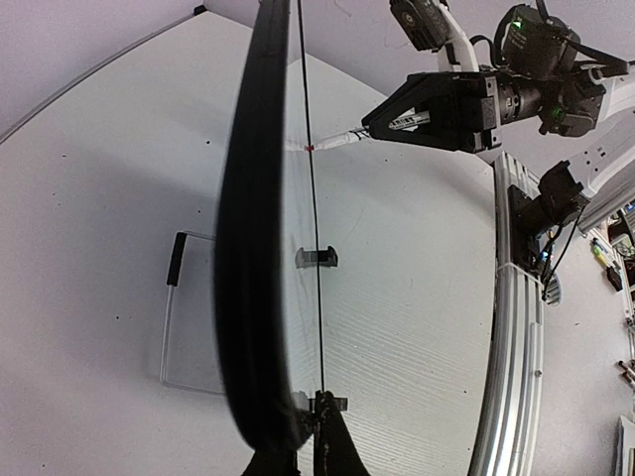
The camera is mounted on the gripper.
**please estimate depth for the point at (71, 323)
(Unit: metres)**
0.255 metres

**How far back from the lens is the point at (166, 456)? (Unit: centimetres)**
22.9 centimetres

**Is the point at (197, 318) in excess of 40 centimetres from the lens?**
no

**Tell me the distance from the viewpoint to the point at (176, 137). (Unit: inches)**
16.0 inches

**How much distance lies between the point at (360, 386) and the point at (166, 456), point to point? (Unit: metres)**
0.202 metres

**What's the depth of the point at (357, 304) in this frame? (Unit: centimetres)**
37.0 centimetres

